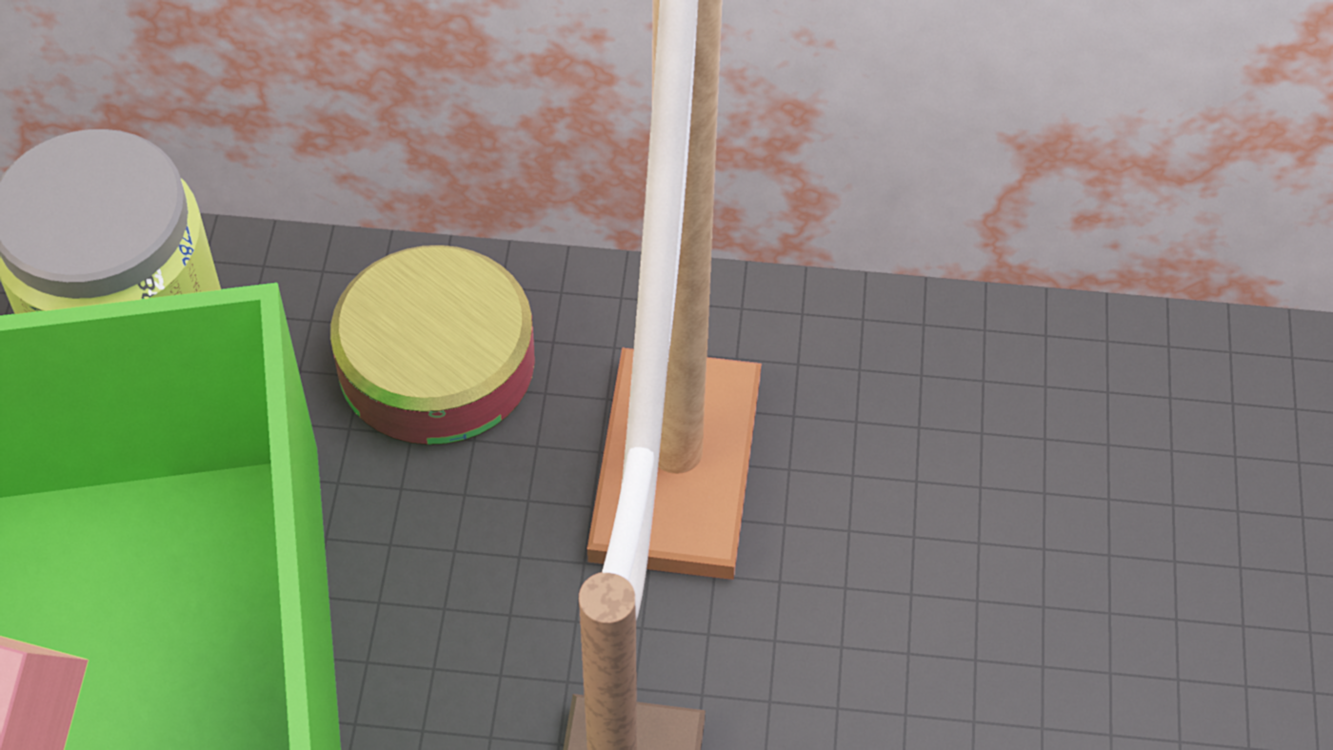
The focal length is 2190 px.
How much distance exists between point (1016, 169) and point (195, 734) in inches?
27.91

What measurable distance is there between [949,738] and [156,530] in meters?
0.334

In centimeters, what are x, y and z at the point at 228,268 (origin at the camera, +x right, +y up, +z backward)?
(-19.6, 4.8, -98.0)

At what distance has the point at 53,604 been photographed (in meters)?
0.884

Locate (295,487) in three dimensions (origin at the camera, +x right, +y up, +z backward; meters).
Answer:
(-0.135, -0.041, -0.796)

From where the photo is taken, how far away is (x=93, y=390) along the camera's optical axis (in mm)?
857

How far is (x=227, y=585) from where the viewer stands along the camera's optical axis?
2.918 feet

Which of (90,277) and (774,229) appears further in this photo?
(774,229)

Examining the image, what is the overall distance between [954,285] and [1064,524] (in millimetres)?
128

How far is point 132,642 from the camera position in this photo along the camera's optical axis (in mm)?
875

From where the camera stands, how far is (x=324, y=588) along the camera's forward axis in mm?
872

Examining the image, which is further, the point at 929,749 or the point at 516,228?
the point at 516,228

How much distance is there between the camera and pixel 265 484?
91.6 cm

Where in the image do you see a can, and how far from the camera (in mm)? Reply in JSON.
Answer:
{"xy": [433, 345], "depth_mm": 916}

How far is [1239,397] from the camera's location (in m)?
0.947

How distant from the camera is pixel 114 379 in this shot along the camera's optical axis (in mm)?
853

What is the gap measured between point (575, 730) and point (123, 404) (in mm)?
221

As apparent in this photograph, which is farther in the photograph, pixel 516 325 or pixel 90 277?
pixel 516 325
